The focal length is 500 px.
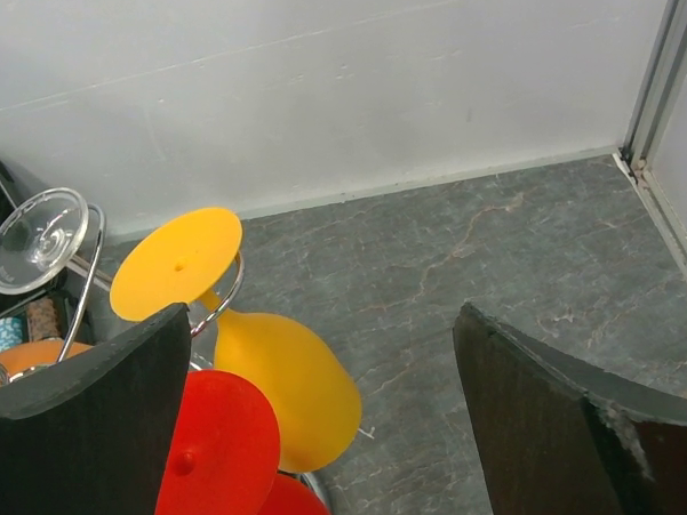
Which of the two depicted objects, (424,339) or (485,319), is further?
(424,339)

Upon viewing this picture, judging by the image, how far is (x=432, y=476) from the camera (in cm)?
47.1

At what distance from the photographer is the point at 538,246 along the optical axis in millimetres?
592

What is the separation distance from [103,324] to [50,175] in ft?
0.760

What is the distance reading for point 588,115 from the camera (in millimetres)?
637

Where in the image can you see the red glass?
[216, 449]

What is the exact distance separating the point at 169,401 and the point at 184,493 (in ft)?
0.217

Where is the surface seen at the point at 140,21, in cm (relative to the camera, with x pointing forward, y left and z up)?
(52.4, 22.1, 25.6)

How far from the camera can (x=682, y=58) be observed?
54.3 cm

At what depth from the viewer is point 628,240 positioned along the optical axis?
22.50 inches

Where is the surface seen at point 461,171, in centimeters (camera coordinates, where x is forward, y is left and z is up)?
(68.9, -16.2, 11.9)

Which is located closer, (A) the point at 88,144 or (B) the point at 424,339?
(B) the point at 424,339

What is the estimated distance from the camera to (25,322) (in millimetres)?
626

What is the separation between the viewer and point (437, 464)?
1.561 feet

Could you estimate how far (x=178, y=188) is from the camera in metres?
0.721

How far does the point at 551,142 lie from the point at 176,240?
567mm

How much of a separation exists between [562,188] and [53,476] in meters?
0.657

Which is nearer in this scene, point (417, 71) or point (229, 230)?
point (229, 230)
